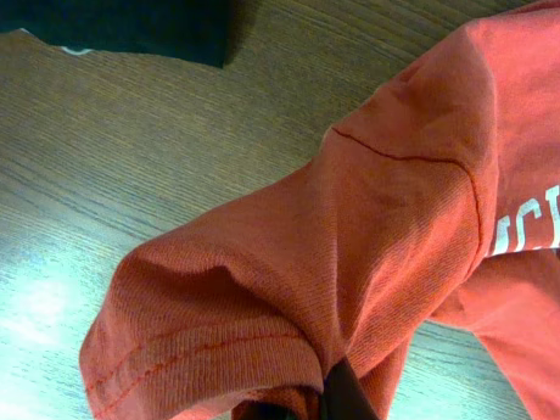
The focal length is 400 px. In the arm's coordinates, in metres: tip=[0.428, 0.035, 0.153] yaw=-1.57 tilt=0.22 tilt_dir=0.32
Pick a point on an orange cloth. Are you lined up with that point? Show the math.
Orange cloth: pixel (521, 150)
Where the gripper would land: (330, 210)
Error right in the picture ~ 0.110 m
Error up in the picture ~ 0.040 m
Picture right, in the arm's axes = (cos(yaw), sin(yaw)) = (cos(-1.57), sin(-1.57)) = (0.001, -1.000)
Picture up, in the arm's axes = (-sin(yaw), cos(yaw)) = (1.000, 0.001)
Move = error right * picture right + error up * picture up = 0.110 * (0.001, -1.000) + 0.040 * (1.000, 0.001) = (0.040, -0.110) m
Target = tip + move = (0.428, 0.035) + (0.040, -0.110) = (0.468, -0.075) m
Distance to move = sqrt(0.040**2 + (-0.110)**2) = 0.117 m
Lined up (within 0.02 m)? 0.117 >= 0.02, so no
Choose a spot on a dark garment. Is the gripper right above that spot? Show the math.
Dark garment: pixel (169, 28)
Where the gripper would land: (330, 210)
Error right in the picture ~ -0.088 m
Error up in the picture ~ 0.103 m
Picture right, in the arm's axes = (cos(yaw), sin(yaw)) = (cos(-1.57), sin(-1.57)) = (0.001, -1.000)
Picture up, in the arm's axes = (-sin(yaw), cos(yaw)) = (1.000, 0.001)
Move = error right * picture right + error up * picture up = -0.088 * (0.001, -1.000) + 0.103 * (1.000, 0.001) = (0.103, 0.088) m
Target = tip + move = (0.428, 0.035) + (0.103, 0.088) = (0.531, 0.123) m
Distance to move = sqrt(0.103**2 + 0.088**2) = 0.135 m
Lined up (within 0.02 m)? 0.135 >= 0.02, so no
